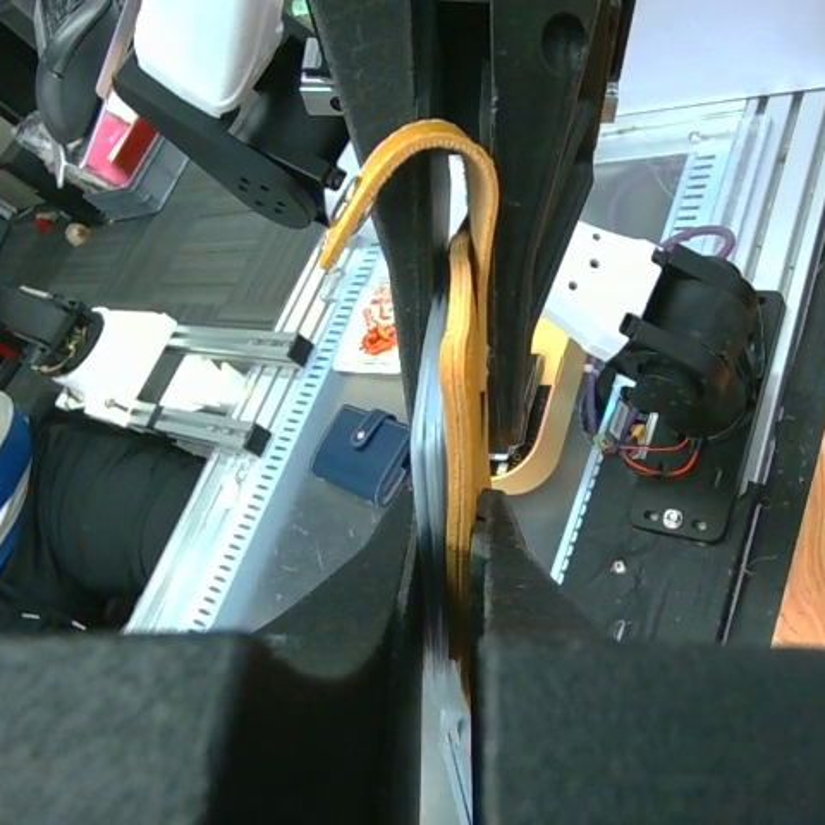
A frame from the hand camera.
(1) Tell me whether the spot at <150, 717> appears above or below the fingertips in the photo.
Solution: below
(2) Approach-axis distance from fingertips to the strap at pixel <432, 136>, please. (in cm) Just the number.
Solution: 3.4
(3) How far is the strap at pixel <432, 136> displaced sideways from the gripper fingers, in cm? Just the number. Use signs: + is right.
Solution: -0.4
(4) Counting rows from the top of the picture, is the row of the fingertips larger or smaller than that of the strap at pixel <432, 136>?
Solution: larger
